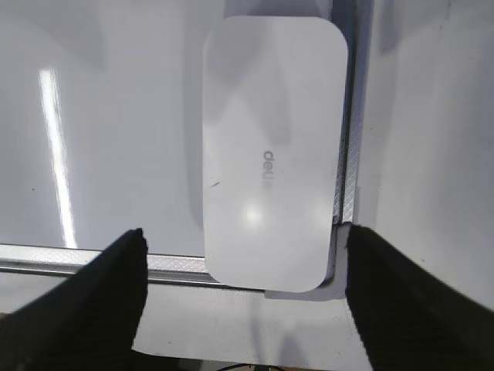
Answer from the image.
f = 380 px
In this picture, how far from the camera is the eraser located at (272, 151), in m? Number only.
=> 0.170
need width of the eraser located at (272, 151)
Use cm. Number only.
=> 6.2
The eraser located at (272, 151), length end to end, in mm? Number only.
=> 132
